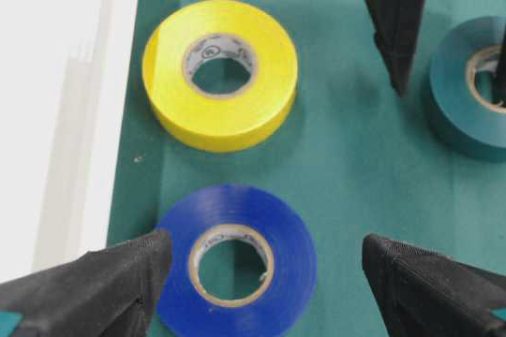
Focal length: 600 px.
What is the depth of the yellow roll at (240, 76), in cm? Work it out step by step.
True size ≈ 7.3 cm
Opposite edges: (142, 76), (297, 76)
Size in pixels = 297 − 142 = 155 px
Depth = focal length × true size ÷ size in pixels = 600 × 7.3 ÷ 155 = 28.3 cm
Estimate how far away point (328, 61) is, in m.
0.308
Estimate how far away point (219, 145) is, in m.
0.283
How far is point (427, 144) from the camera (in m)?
0.296
